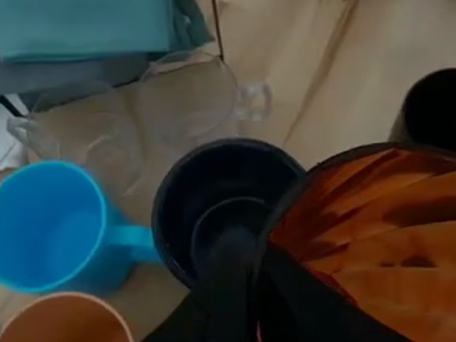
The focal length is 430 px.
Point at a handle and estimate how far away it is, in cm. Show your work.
Pixel: (129, 236)
Endpoints: (108, 241), (153, 244)
Apparent size = √((153 - 108)² + (244 - 241)²) = 45 px
Physical size ≈ 3.0 cm
Depth = focal length · physical size / apparent size = 430 · 3.0 / 45 = 28.7 cm
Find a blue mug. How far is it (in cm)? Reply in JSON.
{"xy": [58, 239], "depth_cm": 34.5}
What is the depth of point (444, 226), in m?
0.12
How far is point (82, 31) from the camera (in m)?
0.29
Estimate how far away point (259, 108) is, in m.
0.44
